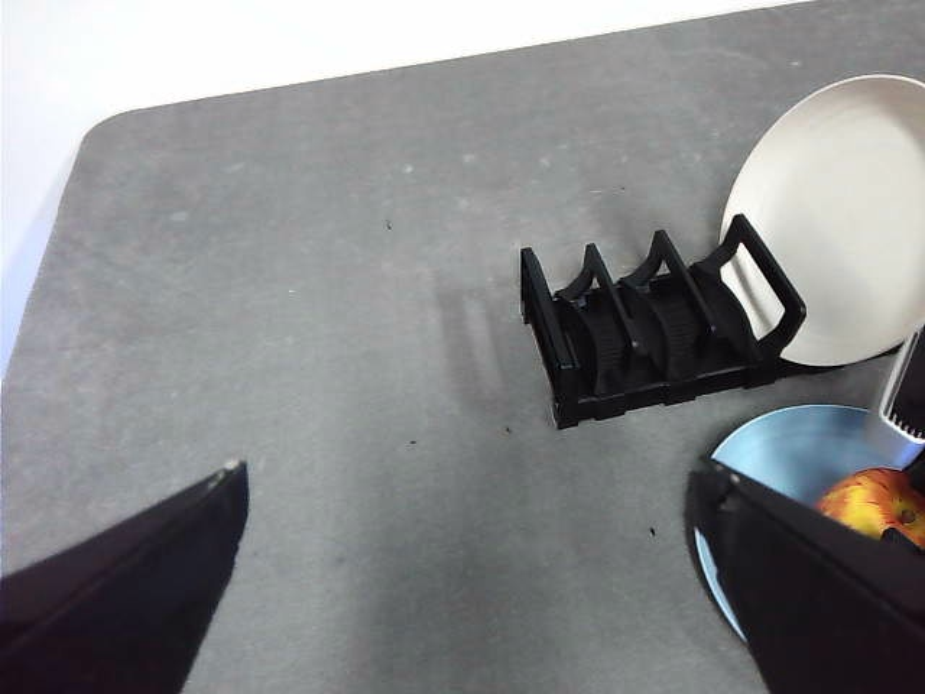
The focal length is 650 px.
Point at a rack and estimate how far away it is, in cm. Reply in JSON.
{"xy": [651, 324], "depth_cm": 52.6}
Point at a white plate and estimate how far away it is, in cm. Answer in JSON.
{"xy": [847, 204], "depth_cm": 48.0}
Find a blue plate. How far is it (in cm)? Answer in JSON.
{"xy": [782, 448], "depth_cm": 46.5}
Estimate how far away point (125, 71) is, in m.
0.774
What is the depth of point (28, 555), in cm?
46.9
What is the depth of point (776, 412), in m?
0.466
